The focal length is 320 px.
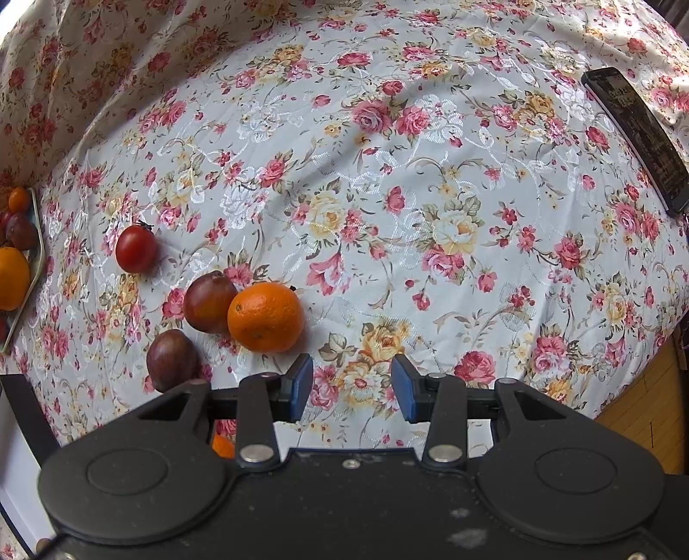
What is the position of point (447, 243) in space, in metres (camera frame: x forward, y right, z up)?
(0.191, 0.058, 0.024)

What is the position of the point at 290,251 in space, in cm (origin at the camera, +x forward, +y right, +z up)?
(19.7, -3.9, 1.9)

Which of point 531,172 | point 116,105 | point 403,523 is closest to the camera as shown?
point 403,523

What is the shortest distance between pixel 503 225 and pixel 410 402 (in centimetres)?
14.5

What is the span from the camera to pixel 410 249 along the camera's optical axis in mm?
192

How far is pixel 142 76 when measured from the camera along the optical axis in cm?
20.8

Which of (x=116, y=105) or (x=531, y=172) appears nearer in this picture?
(x=531, y=172)

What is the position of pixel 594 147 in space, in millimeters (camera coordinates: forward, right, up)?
(193, 200, 112)

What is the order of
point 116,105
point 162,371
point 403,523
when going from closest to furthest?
point 403,523 → point 162,371 → point 116,105

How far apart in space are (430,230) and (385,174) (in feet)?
0.152

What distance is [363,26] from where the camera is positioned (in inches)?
9.05

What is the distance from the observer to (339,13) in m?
0.237

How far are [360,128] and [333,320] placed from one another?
13.0 centimetres

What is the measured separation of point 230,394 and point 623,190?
29.7cm

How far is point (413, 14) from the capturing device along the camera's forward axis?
0.229 meters

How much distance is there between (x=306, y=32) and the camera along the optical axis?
234mm

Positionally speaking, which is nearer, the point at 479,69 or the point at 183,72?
the point at 479,69

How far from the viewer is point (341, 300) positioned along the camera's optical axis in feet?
0.625

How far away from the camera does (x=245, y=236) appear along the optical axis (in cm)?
19.8

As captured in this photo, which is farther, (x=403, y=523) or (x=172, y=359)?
(x=172, y=359)

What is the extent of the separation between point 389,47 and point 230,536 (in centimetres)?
30.9

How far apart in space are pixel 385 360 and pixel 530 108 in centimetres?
22.2

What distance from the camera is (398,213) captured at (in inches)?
7.72
